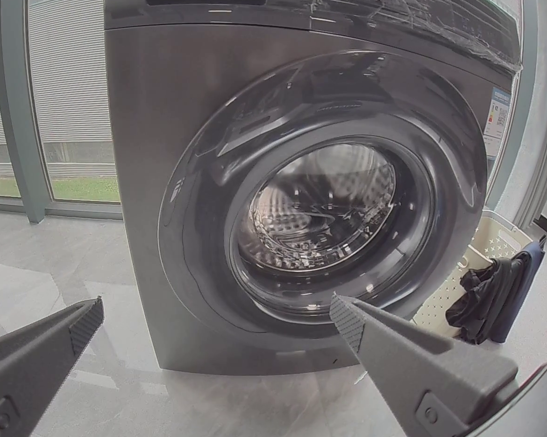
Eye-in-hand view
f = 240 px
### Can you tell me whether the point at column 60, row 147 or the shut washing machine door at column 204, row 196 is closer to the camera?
The shut washing machine door at column 204, row 196, I think.

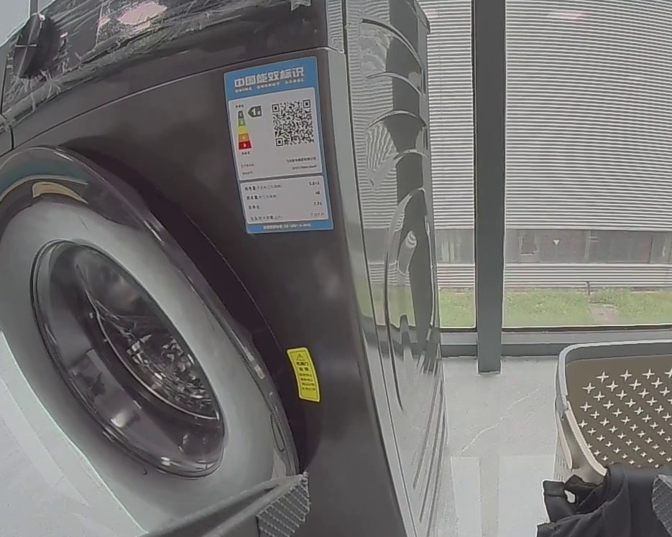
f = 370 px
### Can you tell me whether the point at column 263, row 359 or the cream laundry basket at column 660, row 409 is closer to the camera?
The point at column 263, row 359, I think.

